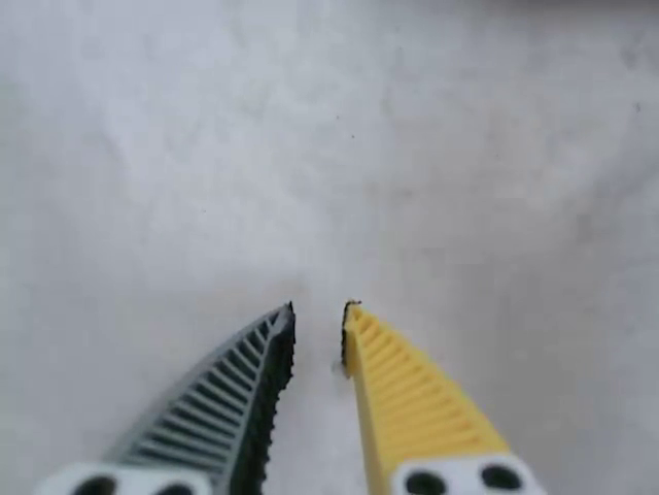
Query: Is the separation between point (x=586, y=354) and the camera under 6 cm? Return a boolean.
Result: false
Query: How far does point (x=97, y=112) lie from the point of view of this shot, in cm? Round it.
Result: 15 cm
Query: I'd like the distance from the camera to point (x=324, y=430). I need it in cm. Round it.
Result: 14 cm
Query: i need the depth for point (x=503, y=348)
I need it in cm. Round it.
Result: 14 cm
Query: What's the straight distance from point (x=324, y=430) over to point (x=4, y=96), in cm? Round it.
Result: 15 cm
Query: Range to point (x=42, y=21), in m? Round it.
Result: 0.16 m
